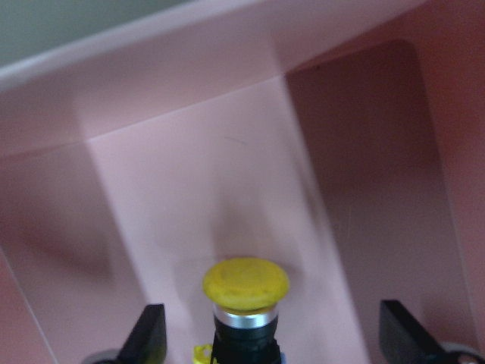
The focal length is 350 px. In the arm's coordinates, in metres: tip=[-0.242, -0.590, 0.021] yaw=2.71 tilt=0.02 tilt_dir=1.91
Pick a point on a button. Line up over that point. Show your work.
Button: at (244, 292)
Going straight down, the gripper lands at: (270, 309)
Gap right in the image ≈ -0.012 m
Gap up in the image ≈ 0.016 m
Image right, in the arm's axes = (cos(yaw), sin(yaw)) = (cos(2.71), sin(2.71)) = (-0.908, 0.418)
Image up, in the arm's axes = (-sin(yaw), cos(yaw)) = (-0.418, -0.908)
Move = gap right × image right + gap up × image up = -0.012 × (-0.908, 0.418) + 0.016 × (-0.418, -0.908) = (0.004, -0.020) m
New position = tip + move = (-0.242, -0.590) + (0.004, -0.020) = (-0.238, -0.610) m
Length of the move = √(0.004² + (-0.020)²) = 0.02040 m
Lined up before the move (within 0.02 m)? 0.02040 ≥ 0.02, so no
